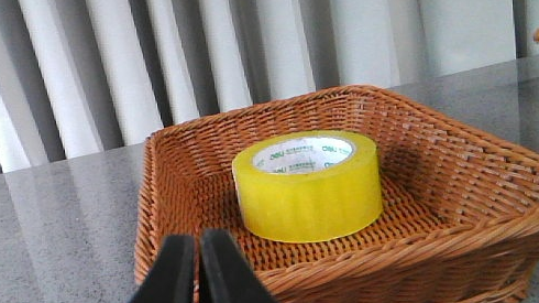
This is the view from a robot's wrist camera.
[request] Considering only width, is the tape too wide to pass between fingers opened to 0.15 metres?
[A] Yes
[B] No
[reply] [B] No
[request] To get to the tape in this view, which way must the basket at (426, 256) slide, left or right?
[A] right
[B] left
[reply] [B] left
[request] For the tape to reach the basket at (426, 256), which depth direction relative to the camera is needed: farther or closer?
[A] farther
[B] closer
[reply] [B] closer
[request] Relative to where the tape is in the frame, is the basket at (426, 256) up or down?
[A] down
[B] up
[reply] [A] down
